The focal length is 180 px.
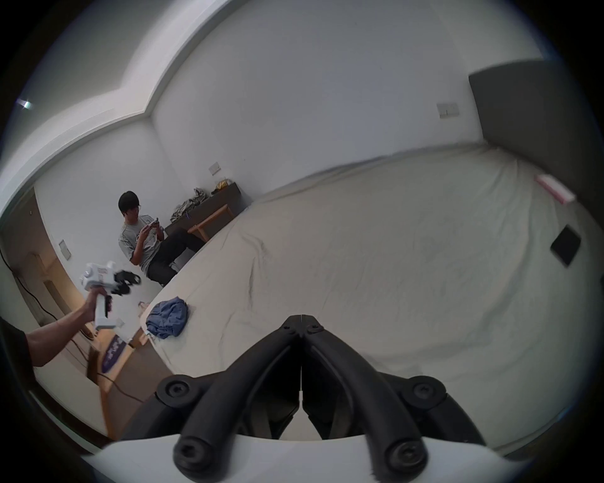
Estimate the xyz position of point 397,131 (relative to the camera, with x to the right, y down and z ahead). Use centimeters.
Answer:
(66.4, -76.9, 97.6)

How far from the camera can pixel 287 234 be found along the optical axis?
705 millimetres

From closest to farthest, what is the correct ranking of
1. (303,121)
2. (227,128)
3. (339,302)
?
(339,302)
(303,121)
(227,128)

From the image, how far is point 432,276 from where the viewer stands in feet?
0.931

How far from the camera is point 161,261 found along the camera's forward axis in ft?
4.386

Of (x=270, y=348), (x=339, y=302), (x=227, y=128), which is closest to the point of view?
(x=270, y=348)

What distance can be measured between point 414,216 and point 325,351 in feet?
1.694

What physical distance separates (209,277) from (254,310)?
0.380m

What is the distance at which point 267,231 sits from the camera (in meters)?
0.823

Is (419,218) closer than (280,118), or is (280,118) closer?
(419,218)

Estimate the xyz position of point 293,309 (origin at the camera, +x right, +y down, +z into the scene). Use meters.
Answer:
(-0.019, 0.150, 0.377)

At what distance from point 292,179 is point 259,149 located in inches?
16.00

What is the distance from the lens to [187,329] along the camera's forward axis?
0.448 meters

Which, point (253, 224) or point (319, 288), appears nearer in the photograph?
point (319, 288)

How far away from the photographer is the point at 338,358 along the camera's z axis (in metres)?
0.065

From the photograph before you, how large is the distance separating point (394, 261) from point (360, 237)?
0.477 ft

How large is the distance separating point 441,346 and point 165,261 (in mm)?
1929

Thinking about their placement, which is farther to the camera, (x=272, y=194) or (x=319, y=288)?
(x=272, y=194)

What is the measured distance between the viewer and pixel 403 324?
0.799 ft

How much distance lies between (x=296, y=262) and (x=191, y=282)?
1.825ft

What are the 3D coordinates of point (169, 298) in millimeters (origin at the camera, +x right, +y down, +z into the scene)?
(-643, 275, 685)

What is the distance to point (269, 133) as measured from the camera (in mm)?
1303

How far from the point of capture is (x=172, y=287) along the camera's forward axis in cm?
77.4
